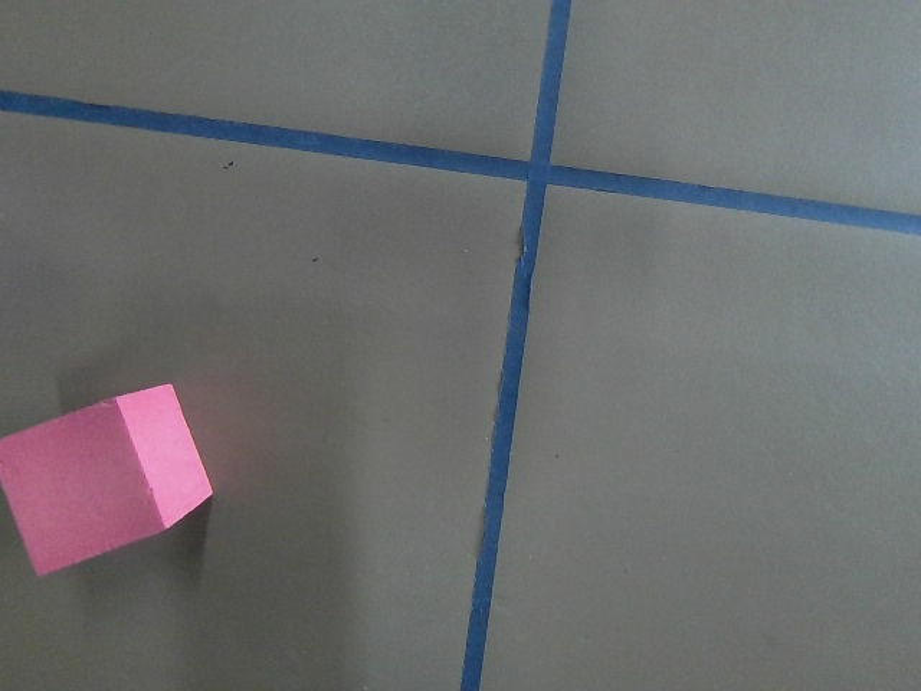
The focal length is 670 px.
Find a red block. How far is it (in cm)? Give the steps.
Pixel: (97, 478)
Opposite edges: (77, 410), (127, 543)
Span in pixels = sqrt((127 - 77)^2 + (543 - 410)^2) = 142 px
Actual span: about 6.1 cm
Depth = focal length * actual span / span in pixels = 670 * 6.1 / 142 = 28.8 cm
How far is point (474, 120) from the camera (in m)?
0.344
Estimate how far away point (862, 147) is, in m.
0.351
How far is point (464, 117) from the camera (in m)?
0.344
